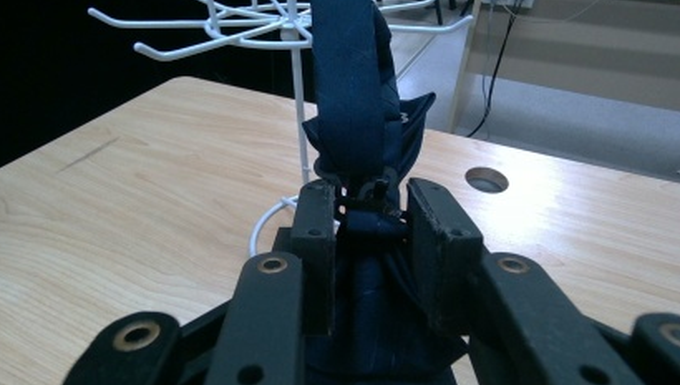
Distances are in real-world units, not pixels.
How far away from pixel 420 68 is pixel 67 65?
6.017 feet

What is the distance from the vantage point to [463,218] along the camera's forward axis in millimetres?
83

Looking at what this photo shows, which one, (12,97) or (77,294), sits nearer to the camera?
(77,294)

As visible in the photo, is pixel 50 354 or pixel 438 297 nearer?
pixel 438 297

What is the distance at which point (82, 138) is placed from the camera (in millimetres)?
490

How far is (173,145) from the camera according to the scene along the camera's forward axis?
0.475m

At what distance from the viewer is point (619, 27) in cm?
114.8

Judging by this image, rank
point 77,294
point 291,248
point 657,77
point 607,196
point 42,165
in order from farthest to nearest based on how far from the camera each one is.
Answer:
point 657,77 → point 42,165 → point 607,196 → point 77,294 → point 291,248

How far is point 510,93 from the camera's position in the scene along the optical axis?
1945 mm

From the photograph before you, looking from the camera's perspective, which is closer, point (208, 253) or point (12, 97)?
point (208, 253)

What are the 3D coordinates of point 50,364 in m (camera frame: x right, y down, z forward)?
(-0.211, 0.125, 0.264)

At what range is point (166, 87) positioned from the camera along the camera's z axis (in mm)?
609

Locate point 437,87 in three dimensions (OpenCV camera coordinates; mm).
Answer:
(552, -598, 2037)

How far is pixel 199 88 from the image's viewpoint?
0.601 meters

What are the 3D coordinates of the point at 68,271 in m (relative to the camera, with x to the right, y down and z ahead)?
(-0.245, 0.071, 0.325)

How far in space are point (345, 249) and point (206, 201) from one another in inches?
12.63

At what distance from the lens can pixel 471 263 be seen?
77mm

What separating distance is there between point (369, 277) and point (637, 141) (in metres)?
2.032

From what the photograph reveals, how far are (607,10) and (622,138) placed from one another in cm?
74.5

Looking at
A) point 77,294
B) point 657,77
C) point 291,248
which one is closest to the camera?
point 291,248

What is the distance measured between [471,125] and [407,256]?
67.96 inches

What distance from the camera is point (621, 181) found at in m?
0.419

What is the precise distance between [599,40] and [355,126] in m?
1.474
